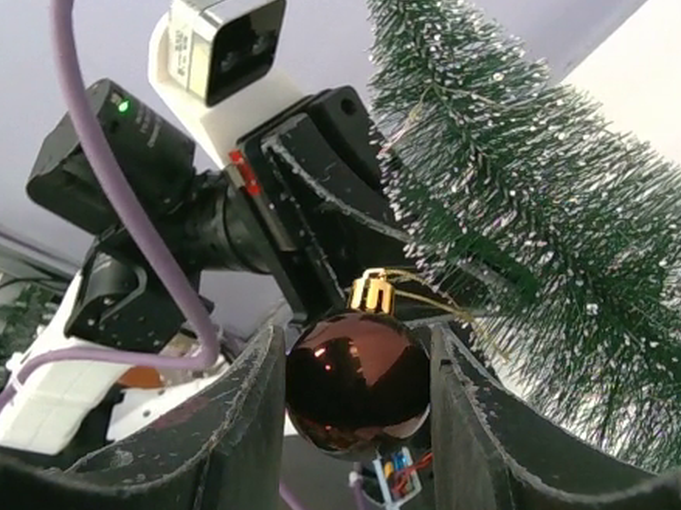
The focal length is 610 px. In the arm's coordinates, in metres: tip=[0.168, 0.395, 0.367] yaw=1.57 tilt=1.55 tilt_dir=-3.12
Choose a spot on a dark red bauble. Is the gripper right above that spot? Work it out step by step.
Dark red bauble: pixel (356, 366)
Spot straight below the gripper: (363, 341)
Error right in the image ≈ 0.005 m
Error up in the image ≈ -0.011 m
Image right, in the arm's axes = (cos(yaw), sin(yaw)) = (cos(1.57), sin(1.57)) = (0.001, 1.000)
Image up, in the arm's axes = (-sin(yaw), cos(yaw)) = (-1.000, 0.001)
Move = error right × image right + error up × image up = 0.005 × (0.001, 1.000) + (-0.011) × (-1.000, 0.001) = (0.011, 0.005) m
New position = tip + move = (0.168, 0.395) + (0.011, 0.005) = (0.179, 0.400) m
Distance to move = √(0.011² + 0.005²) = 0.012 m
Lined up (within 0.02 m)? 0.012 < 0.02, so yes
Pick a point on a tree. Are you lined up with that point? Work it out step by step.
Tree: pixel (649, 324)
Spot straight below the gripper: (363, 341)
Error right in the image ≈ 0.047 m
Error up in the image ≈ 0.023 m
Image right, in the arm's axes = (cos(yaw), sin(yaw)) = (cos(1.57), sin(1.57)) = (0.001, 1.000)
Image up, in the arm's axes = (-sin(yaw), cos(yaw)) = (-1.000, 0.001)
Move = error right × image right + error up × image up = 0.047 × (0.001, 1.000) + 0.023 × (-1.000, 0.001) = (-0.023, 0.047) m
New position = tip + move = (0.168, 0.395) + (-0.023, 0.047) = (0.145, 0.442) m
Distance to move = √((-0.023)² + 0.047²) = 0.052 m
Lined up (within 0.02 m)? 0.052 ≥ 0.02, so no
